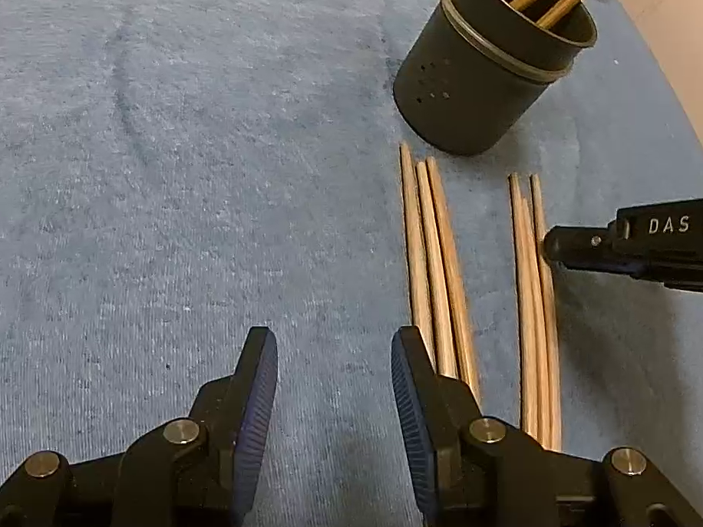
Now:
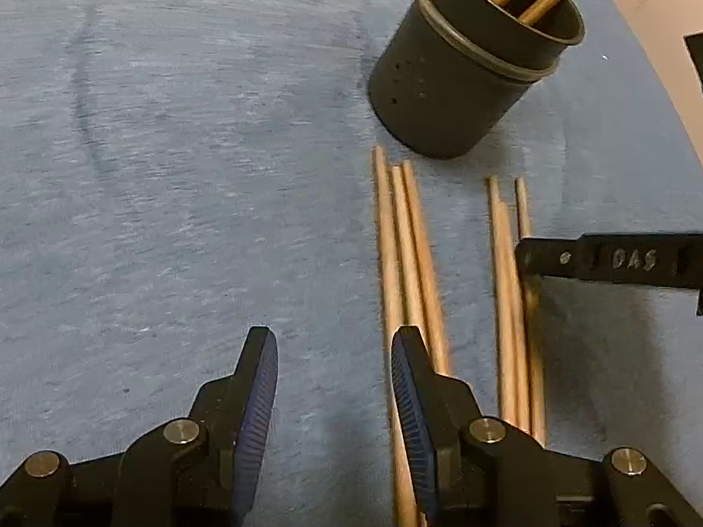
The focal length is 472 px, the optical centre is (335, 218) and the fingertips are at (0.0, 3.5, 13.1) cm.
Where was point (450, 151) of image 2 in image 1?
[472, 149]
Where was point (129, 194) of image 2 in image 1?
[169, 182]
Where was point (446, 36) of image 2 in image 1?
[469, 39]
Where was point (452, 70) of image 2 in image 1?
[474, 72]
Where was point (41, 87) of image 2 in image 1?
[80, 81]
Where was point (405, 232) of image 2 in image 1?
[430, 224]
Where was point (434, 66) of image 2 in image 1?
[458, 68]
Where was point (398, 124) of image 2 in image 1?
[423, 123]
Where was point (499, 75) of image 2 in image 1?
[519, 76]
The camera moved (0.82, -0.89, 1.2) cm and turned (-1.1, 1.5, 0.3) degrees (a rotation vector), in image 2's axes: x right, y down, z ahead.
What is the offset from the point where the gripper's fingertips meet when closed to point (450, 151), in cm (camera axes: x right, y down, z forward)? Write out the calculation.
Match in image 1: (472, 149)
Lens distortion: too large to triangulate
Depth by eye ~ 24.9 cm
Right of the camera ~ 6.3 cm
Down from the camera ~ -3.6 cm
Offset = (right, down, depth) - fingertips = (6.3, -3.6, 24.9) - (0.0, 3.5, 13.1) = (6.3, -7.1, 11.8) cm
Is that point where the fingertips would close? no
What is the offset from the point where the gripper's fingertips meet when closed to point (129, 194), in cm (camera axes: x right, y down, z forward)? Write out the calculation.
Match in image 1: (169, 182)
Lens distortion: too large to triangulate
Depth by eye ~ 18.5 cm
Right of the camera ~ -8.7 cm
Down from the camera ~ -1.0 cm
Offset = (right, down, depth) - fingertips = (-8.7, -1.0, 18.5) - (0.0, 3.5, 13.1) = (-8.7, -4.5, 5.4) cm
Is that point where the fingertips would close? no
